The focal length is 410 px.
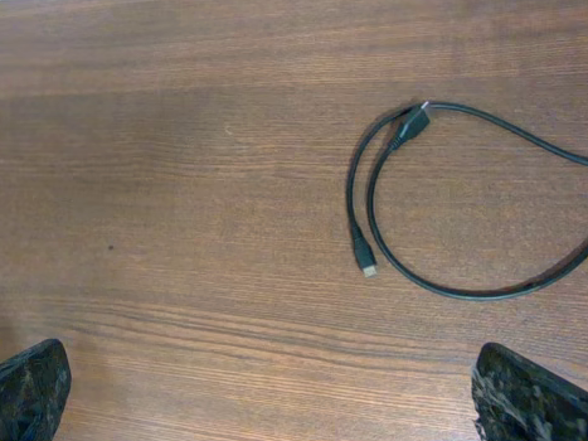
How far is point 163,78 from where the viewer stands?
455mm

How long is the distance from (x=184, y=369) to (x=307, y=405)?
11.7 centimetres

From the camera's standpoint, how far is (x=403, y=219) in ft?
1.242

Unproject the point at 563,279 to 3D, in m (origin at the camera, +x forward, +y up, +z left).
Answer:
(0.348, -0.049, -0.222)

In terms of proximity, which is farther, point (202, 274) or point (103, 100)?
point (103, 100)

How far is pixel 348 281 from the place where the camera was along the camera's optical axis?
37.1cm

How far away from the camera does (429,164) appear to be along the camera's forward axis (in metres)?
0.388

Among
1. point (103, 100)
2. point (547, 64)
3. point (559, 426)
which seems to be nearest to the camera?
point (559, 426)

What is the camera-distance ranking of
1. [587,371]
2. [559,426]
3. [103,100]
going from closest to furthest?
[559,426], [587,371], [103,100]

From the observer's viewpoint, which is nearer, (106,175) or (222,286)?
(222,286)

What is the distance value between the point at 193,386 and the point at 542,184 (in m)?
0.359

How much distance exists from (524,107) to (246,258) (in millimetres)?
295

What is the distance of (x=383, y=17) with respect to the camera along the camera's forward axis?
43.3 cm

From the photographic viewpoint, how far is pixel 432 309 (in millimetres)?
356

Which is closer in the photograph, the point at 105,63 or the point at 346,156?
the point at 346,156

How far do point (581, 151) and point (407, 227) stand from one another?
164mm

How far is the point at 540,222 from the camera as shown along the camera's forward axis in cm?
36.2

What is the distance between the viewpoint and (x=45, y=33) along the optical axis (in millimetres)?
499

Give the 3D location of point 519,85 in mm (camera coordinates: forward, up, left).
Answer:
(394, 127, -211)

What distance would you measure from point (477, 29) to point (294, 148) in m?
0.217

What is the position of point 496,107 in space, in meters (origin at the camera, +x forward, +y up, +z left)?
(0.392, 0.105, -0.189)

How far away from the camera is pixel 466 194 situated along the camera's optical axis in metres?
0.376

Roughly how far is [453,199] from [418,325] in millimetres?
117
